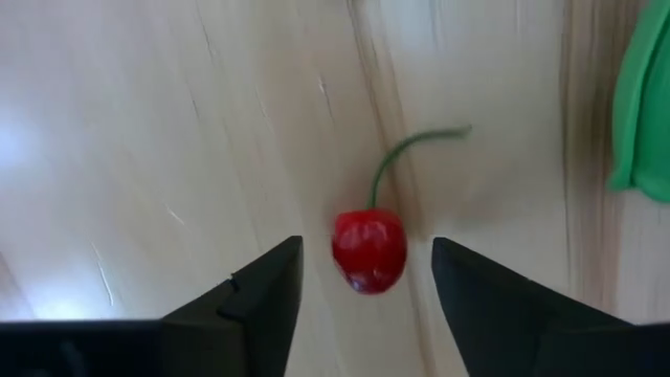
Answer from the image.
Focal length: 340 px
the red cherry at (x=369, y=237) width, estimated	2.2 cm
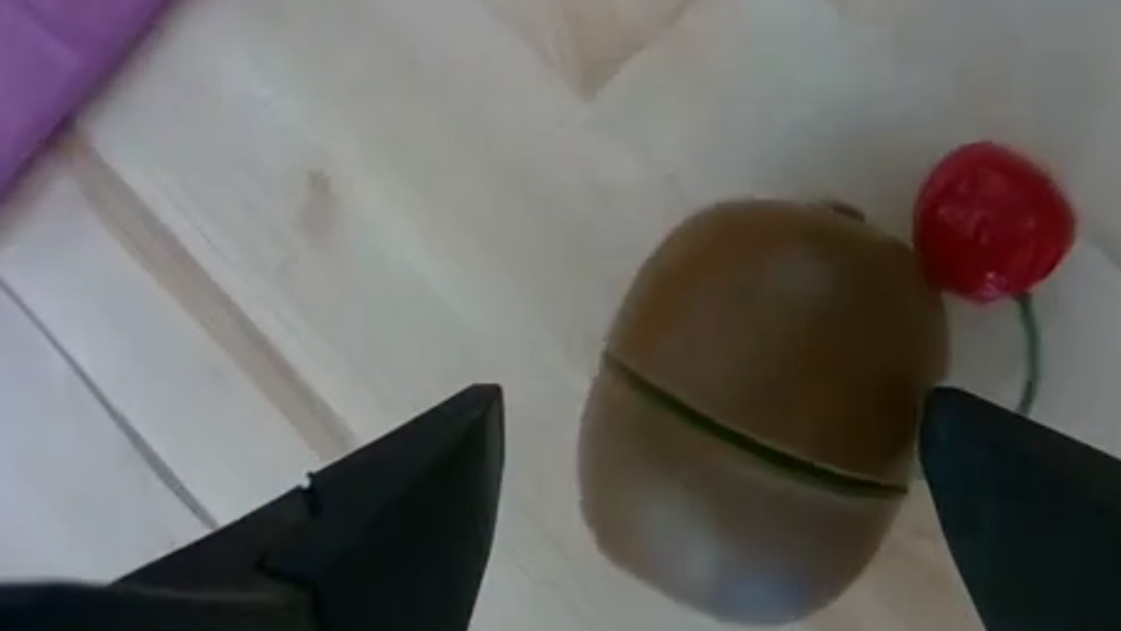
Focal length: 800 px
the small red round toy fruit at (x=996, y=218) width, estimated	2.3 cm
